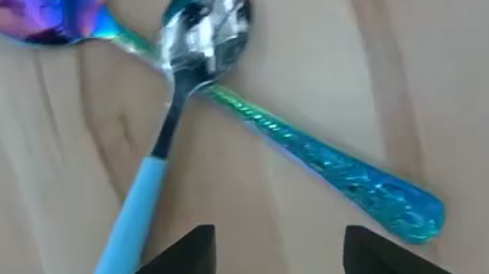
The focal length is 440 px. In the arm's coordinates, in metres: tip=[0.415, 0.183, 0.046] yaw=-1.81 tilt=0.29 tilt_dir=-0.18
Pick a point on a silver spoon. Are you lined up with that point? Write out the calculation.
Silver spoon: at (208, 12)
Going straight down, the gripper lands at: (272, 211)
Gap right in the picture ≈ -0.022 m
Gap up in the picture ≈ 0.069 m
Picture right, in the arm's axes = (cos(yaw), sin(yaw)) = (cos(-1.81), sin(-1.81)) = (-0.237, -0.972)
Picture up, in the arm's axes = (-sin(yaw), cos(yaw)) = (0.972, -0.237)
Move = gap right · picture right + gap up · picture up = -0.022 · (-0.237, -0.972) + 0.069 · (0.972, -0.237) = (0.072, 0.005) m
Goal = tip + move = (0.415, 0.183) + (0.072, 0.005) = (0.487, 0.188) m
Distance to move = √(0.072² + 0.005²) = 0.072 m
Lined up (within 0.02 m)? 0.072 ≥ 0.02, so no
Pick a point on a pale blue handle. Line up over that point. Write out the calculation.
Pale blue handle: at (118, 265)
Going straight down, the gripper lands at: (272, 211)
Gap right in the picture ≈ -0.053 m
Gap up in the picture ≈ -0.017 m
Picture right, in the arm's axes = (cos(yaw), sin(yaw)) = (cos(-1.81), sin(-1.81)) = (-0.237, -0.972)
Picture up, in the arm's axes = (-sin(yaw), cos(yaw)) = (0.972, -0.237)
Move = gap right · picture right + gap up · picture up = -0.053 · (-0.237, -0.972) + (-0.017) · (0.972, -0.237) = (-0.004, 0.056) m
Goal = tip + move = (0.415, 0.183) + (-0.004, 0.056) = (0.411, 0.239) m
Distance to move = √((-0.004)² + 0.056²) = 0.056 m
Lined up before the move (within 0.02 m)? 0.056 ≥ 0.02, so no
